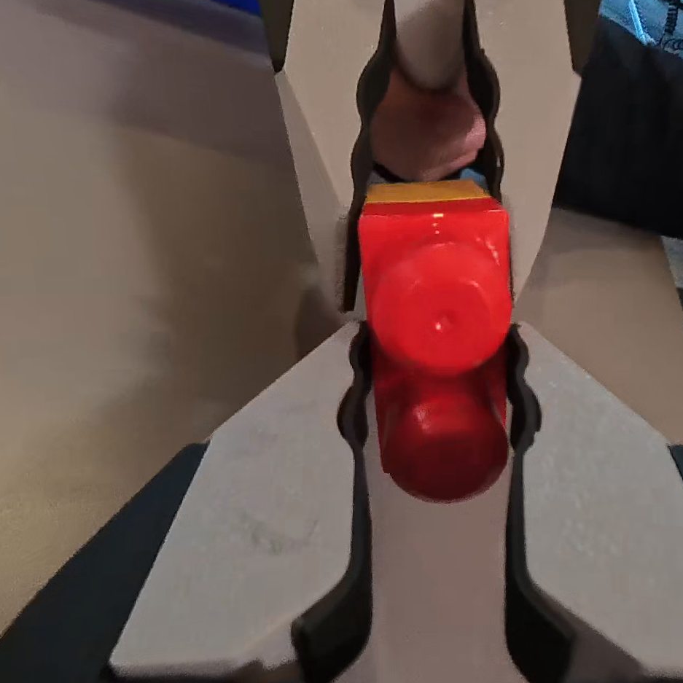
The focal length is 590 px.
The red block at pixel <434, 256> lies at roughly 10.5cm from the camera.
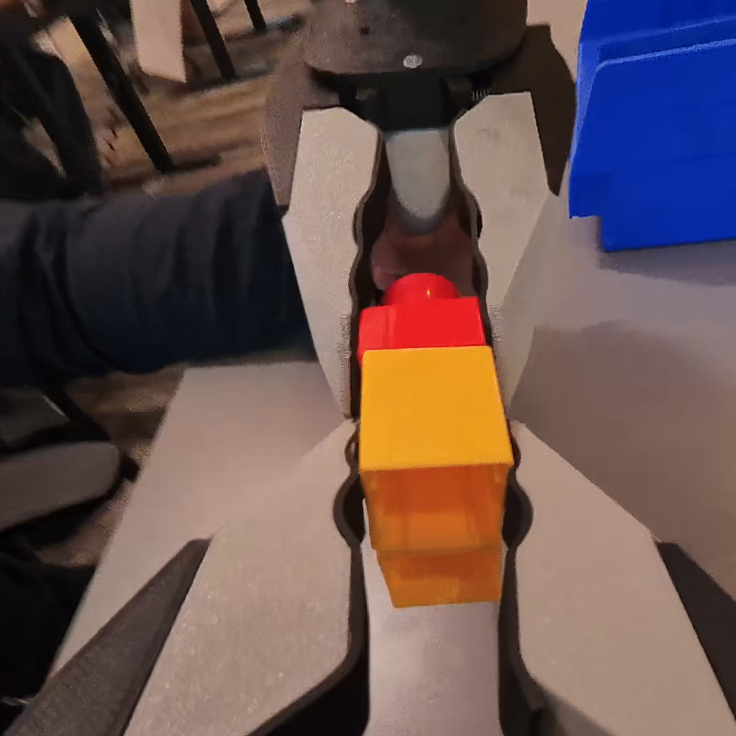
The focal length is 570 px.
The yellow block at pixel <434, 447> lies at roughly 11.4cm from the camera.
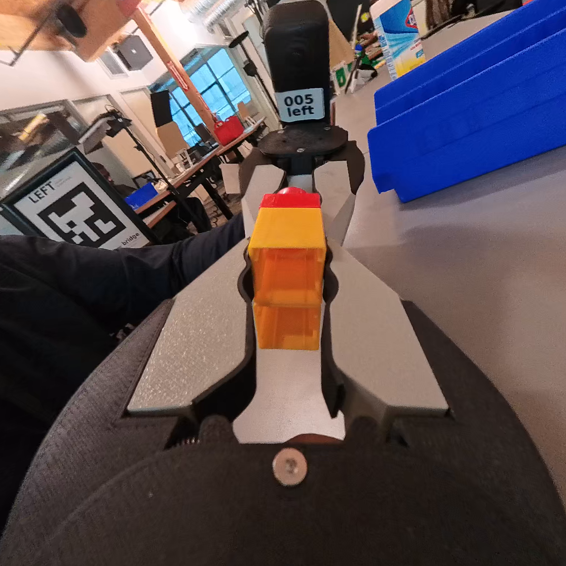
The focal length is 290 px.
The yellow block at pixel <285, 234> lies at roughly 12.0cm from the camera.
